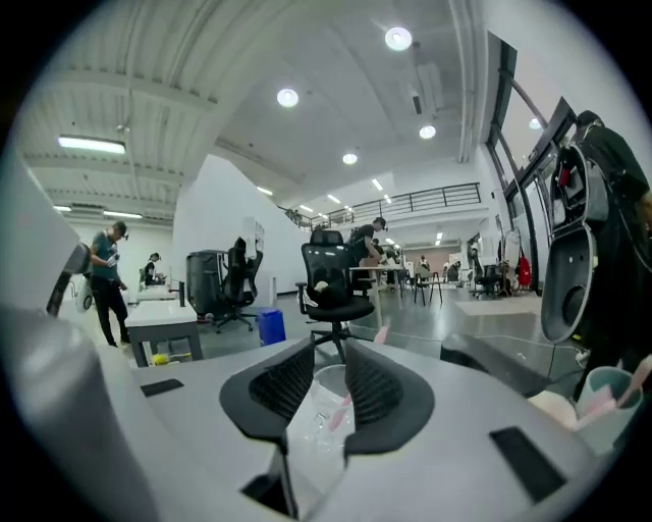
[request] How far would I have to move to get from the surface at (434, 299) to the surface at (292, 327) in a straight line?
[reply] Between the surface at (434, 299) and the surface at (292, 327), the distance is 3298 mm.
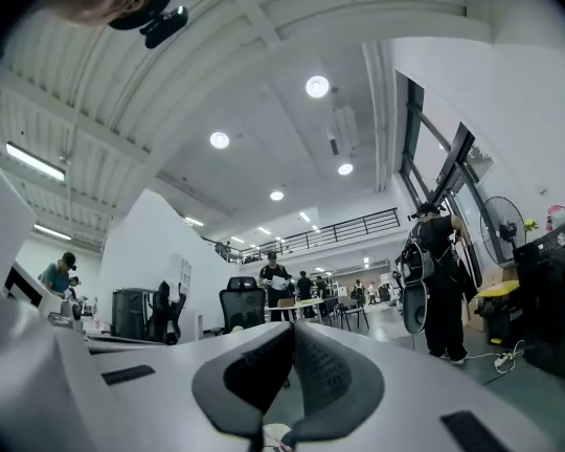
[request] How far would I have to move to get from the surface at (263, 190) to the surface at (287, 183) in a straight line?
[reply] Between the surface at (263, 190) and the surface at (287, 183), the distance is 1158 mm.
